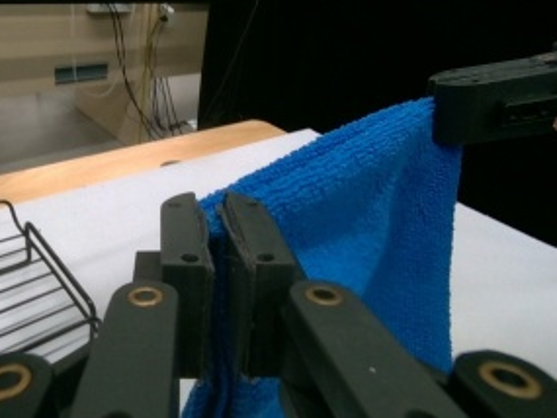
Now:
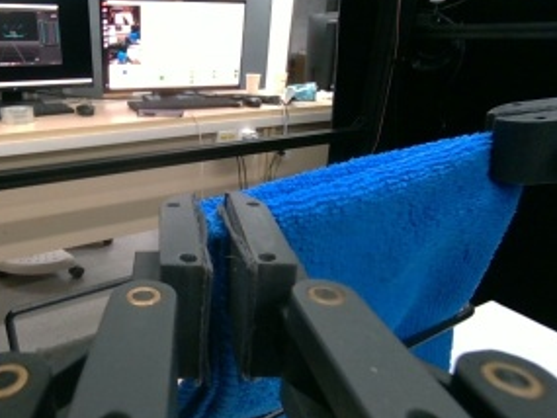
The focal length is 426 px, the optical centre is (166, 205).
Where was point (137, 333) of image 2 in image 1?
on the gripper
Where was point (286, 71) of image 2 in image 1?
out of view
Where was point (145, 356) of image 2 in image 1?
on the gripper
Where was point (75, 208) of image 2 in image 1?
out of view
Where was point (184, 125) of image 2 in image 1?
out of view
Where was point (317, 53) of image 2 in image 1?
out of view
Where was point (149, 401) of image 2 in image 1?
on the gripper
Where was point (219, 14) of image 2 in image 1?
out of view
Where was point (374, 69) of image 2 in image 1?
out of view
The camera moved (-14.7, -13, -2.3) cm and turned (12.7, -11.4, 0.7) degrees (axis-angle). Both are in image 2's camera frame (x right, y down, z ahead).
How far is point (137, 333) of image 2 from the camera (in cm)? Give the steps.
Same point in image 1: it moves with the camera, so can't triangulate
Depth ~ 5.9 cm
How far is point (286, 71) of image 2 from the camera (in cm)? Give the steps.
Same point in image 1: out of view, so can't triangulate
Depth ~ 606.3 cm
